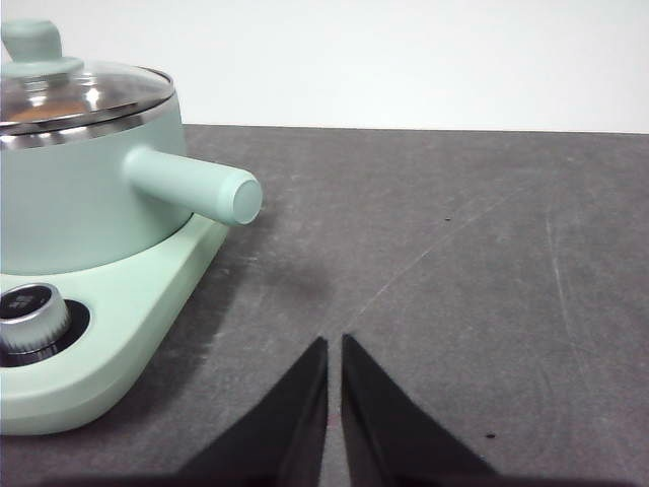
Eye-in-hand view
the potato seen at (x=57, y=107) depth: 0.252 meters
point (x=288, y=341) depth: 0.313 meters
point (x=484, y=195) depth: 0.511 meters
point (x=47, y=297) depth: 0.231 meters
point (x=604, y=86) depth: 0.649 meters
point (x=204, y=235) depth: 0.325 meters
